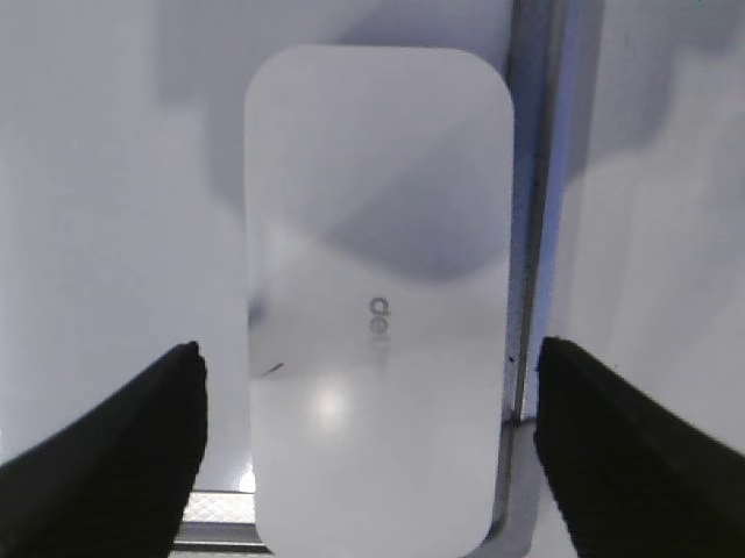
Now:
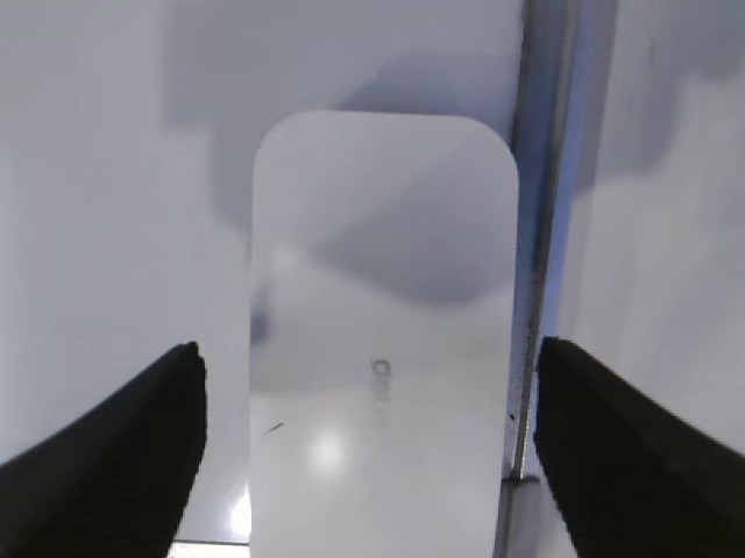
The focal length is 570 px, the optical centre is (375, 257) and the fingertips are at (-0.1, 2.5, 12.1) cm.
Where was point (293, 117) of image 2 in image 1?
[287, 57]
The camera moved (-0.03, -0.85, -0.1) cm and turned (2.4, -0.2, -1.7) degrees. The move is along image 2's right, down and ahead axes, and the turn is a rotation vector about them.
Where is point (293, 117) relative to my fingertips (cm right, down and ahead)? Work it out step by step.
Match in image 1: (287, 57)
Lens distortion: small
With the camera's turn undone = (287, 57) rotated by (-2.4, 0.2, 1.7) degrees = (296, 81)
Parallax in y = 81 - 117 = -36 px
Pixels from centre = 81 - 257 = -176 px
Depth = (focal length × move down - pixels from centre × move ahead) / parallax = (570 × (-0.85) - (-176) × (-0.1)) / (-36) = (-484.5 - 17.6) / (-36) = -502.1 / (-36) = 13.9 cm
Right of the camera = (x - centre x) × depth / focal length = (293 - 375) × 13.9 / 570 = -2.0 cm
Down from the camera = (y - centre y) × depth / focal length = (117 - 257) × 13.9 / 570 = -3.4 cm
Offset = (right, down, depth) - fingertips = (-2.0, -3.4, 13.9) - (-0.1, 2.5, 12.1) = (-1.9, -5.9, 1.8) cm
Would the fingertips close on that exact spot? no
